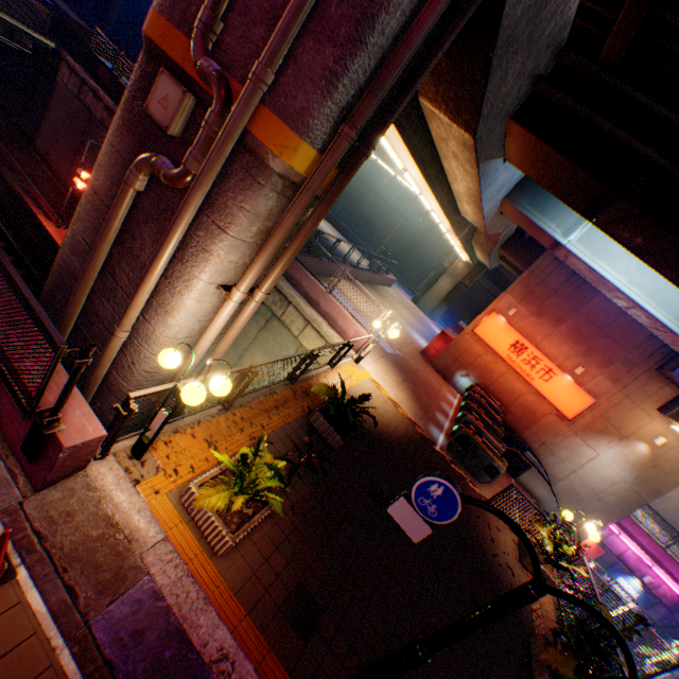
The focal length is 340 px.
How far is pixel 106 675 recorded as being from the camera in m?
3.46

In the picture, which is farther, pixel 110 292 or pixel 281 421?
pixel 281 421

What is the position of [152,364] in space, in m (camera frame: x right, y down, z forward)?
(-3.04, 0.41, 5.52)

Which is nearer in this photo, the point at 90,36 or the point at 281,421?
the point at 281,421

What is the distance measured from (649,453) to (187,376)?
2140cm

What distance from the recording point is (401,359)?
693 inches

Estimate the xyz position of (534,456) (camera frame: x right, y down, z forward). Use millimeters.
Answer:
(9471, 5703, 16516)

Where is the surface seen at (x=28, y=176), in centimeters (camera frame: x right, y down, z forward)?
(-1758, -920, 1917)

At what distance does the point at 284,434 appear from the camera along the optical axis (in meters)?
7.63

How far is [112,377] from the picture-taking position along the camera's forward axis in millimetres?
5758

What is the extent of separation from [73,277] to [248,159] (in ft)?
13.4

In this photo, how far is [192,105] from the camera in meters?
4.46

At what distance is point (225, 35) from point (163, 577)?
21.9 feet

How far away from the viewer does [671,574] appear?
20.1 m

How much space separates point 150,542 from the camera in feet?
14.4

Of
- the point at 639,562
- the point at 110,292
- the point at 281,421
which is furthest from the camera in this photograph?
the point at 639,562

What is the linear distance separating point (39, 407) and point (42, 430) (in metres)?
0.32

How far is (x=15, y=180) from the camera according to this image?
1820 cm

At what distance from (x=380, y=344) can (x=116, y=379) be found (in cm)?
1280

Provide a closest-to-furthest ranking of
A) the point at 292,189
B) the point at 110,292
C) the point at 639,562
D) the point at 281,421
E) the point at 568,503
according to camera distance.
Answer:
the point at 292,189, the point at 110,292, the point at 281,421, the point at 568,503, the point at 639,562

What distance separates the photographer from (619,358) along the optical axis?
16766 mm

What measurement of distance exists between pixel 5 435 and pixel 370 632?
19.8ft

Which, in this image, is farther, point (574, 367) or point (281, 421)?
point (574, 367)
